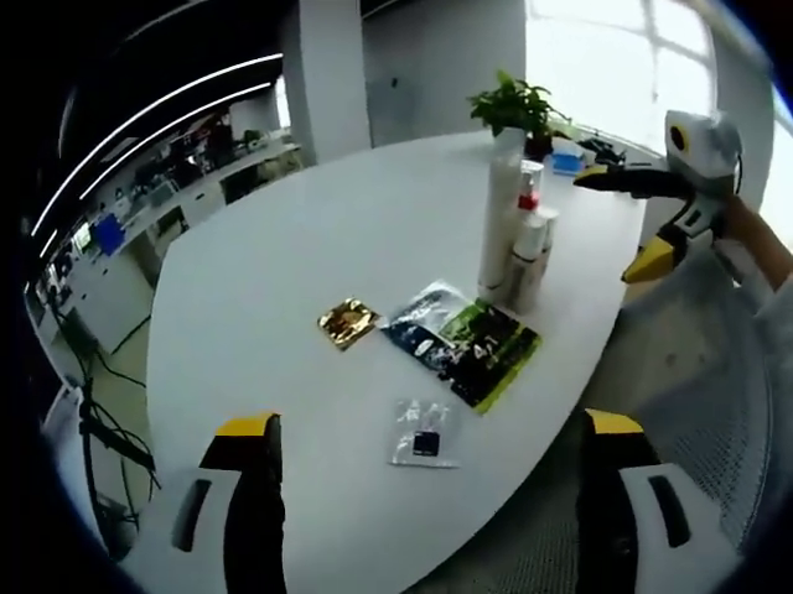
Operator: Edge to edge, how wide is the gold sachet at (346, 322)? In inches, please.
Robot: 2.4 in
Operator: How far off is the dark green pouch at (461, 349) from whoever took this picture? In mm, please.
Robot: 273 mm
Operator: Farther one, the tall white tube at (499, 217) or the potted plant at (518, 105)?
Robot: The potted plant
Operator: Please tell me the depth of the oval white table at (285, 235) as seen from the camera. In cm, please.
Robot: 49.6 cm
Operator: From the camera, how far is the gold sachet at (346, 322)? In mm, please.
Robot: 314 mm
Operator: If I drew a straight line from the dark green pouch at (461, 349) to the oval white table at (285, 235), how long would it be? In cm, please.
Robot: 44.8 cm
